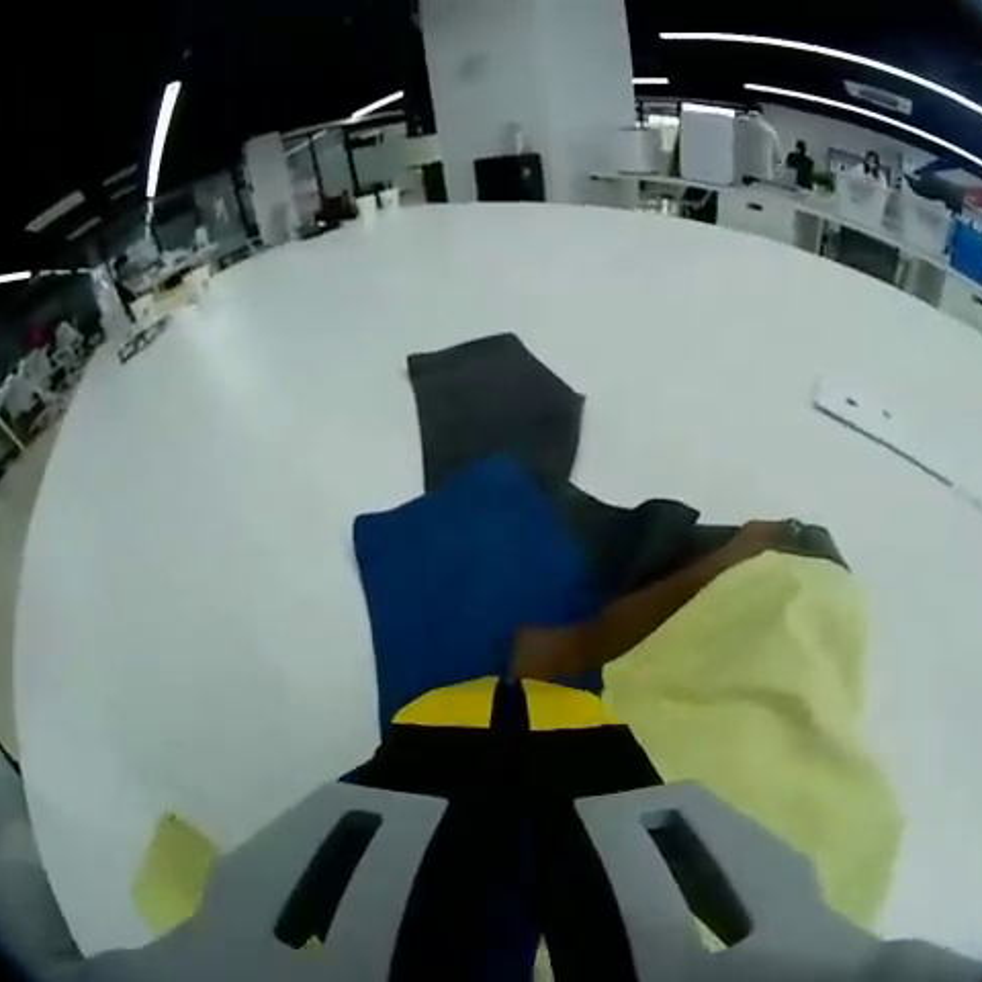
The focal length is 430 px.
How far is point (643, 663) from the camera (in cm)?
12.3
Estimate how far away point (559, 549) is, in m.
0.18
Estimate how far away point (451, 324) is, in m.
0.37
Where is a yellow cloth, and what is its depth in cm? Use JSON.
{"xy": [739, 696], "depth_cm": 10.5}
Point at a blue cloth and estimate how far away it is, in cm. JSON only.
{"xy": [475, 561], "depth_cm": 17.7}
